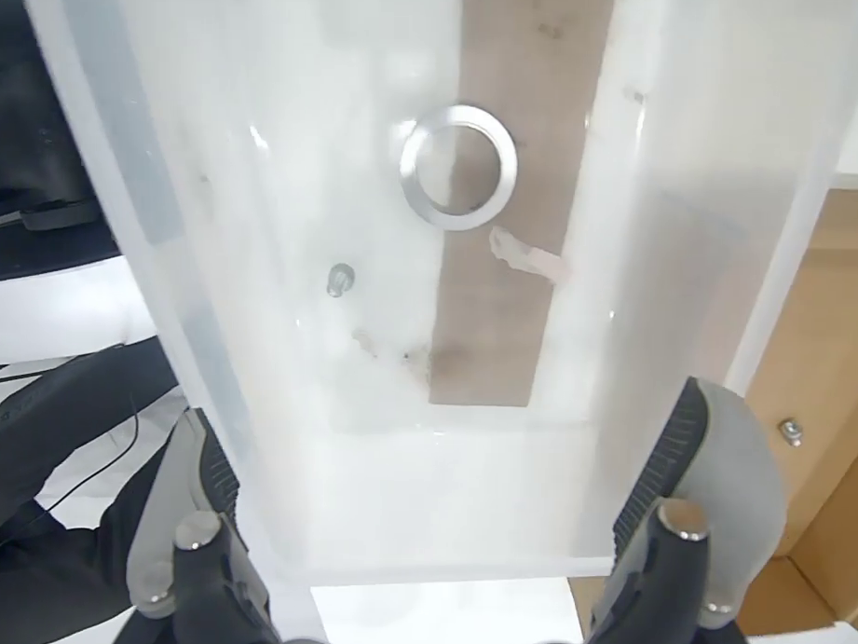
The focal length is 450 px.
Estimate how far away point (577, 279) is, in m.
0.237
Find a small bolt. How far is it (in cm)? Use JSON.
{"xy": [339, 278], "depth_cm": 22.7}
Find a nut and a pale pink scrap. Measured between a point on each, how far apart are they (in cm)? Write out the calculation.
Nut: at (789, 431), depth ≈ 29.6 cm
Pale pink scrap: at (526, 255), depth ≈ 22.7 cm
Difference in the image plane ≈ 21.5 cm
Depth difference = 29.6 - 22.7 = 6.9 cm
Straight-line distance = sqrt(difference in the image plane^2 + depth difference^2) = sqrt(21.5^2 + 6.9^2) = 22.6 cm
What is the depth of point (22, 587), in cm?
72.6
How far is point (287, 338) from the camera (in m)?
0.245
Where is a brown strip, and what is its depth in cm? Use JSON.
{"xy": [530, 34], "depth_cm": 17.4}
